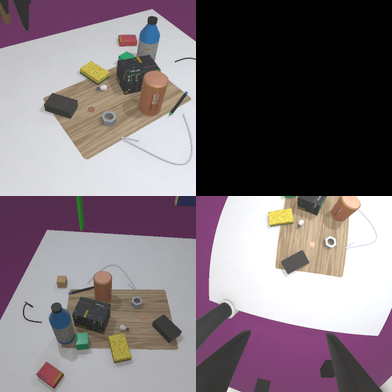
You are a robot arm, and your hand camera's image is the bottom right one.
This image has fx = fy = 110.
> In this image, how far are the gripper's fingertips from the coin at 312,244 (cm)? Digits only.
34.4
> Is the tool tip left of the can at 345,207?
yes
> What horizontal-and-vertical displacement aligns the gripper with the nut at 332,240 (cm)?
right 13.1 / up 16.2
